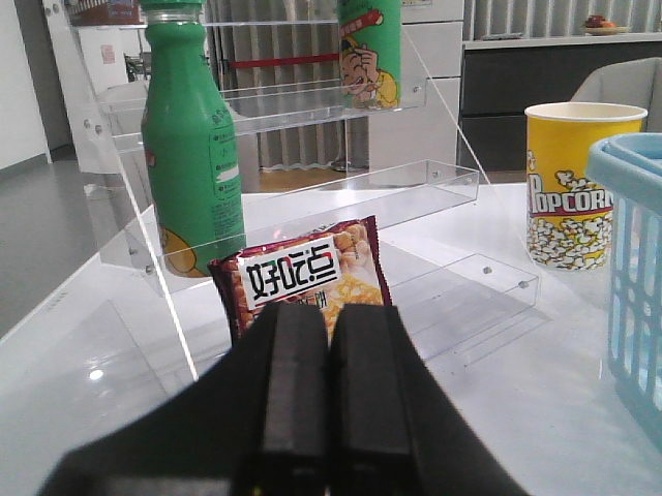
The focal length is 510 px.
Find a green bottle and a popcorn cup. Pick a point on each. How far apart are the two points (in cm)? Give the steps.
Green bottle: at (191, 155), depth ≈ 35.3 cm
Popcorn cup: at (568, 187), depth ≈ 54.7 cm
Gap in the image plane ≈ 35.0 cm
Depth gap = 54.7 − 35.3 = 19.4 cm
Total distance = √(gap in the image plane² + depth gap²) = √(35.0² + 19.4²) = 40.0 cm
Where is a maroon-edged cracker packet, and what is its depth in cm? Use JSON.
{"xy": [305, 274], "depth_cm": 37.3}
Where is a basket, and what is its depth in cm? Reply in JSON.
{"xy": [630, 259], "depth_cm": 34.3}
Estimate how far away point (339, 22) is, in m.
0.510
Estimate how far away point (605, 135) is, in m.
0.513
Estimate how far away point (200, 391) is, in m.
0.078
